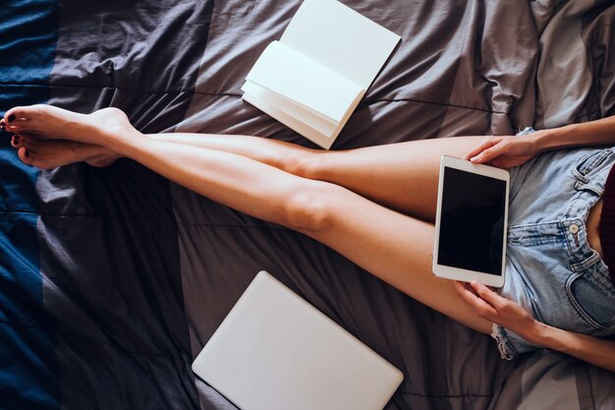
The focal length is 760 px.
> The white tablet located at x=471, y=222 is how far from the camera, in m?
1.25 metres
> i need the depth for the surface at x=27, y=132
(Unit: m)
1.41 metres
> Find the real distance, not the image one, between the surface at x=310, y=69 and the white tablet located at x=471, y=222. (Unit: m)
0.43 metres
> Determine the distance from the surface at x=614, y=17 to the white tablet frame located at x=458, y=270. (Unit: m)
0.55 metres
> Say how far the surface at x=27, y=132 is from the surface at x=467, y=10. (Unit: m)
0.85 metres
